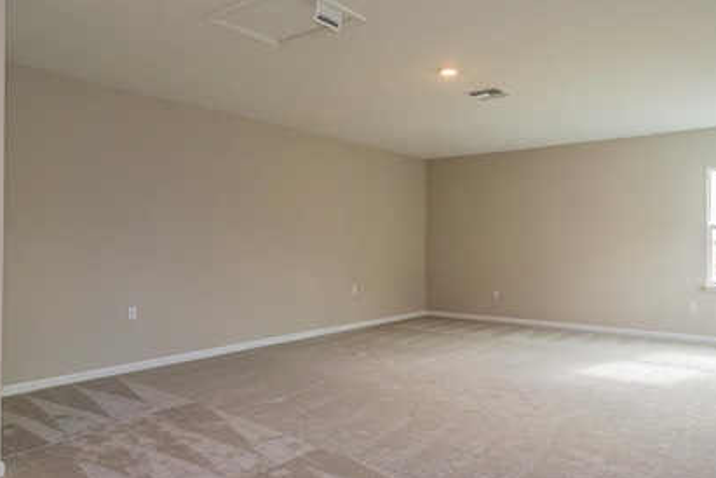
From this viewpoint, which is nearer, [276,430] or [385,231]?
[276,430]

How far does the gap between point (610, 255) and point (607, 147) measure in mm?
1419

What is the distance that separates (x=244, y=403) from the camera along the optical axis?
3.94 metres

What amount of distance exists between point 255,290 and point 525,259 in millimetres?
3870

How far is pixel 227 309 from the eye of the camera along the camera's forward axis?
5.84 m

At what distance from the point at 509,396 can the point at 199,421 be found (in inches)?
88.7

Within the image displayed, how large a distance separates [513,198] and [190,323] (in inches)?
187

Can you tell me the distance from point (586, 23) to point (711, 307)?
4.45 meters

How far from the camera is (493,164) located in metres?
7.90

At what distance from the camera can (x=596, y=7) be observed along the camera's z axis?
303cm

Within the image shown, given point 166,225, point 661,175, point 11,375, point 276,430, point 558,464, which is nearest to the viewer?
point 558,464

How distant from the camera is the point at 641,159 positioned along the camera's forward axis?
6525 mm

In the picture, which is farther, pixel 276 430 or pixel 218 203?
pixel 218 203

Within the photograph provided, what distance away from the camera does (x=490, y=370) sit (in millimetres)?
4873

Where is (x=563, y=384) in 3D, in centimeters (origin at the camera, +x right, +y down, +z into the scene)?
(172, 122, 434)

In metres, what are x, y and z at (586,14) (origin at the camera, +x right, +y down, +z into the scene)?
(1.37, -1.34, 3.13)

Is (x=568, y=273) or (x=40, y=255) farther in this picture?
(x=568, y=273)

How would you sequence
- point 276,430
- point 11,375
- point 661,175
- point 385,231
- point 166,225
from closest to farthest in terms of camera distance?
1. point 276,430
2. point 11,375
3. point 166,225
4. point 661,175
5. point 385,231

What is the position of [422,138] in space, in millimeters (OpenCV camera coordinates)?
(857, -1304, 6946)

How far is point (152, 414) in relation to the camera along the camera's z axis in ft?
12.3

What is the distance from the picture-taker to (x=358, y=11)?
3.20m

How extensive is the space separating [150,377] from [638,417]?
3.90 meters

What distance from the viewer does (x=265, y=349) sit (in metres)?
5.92
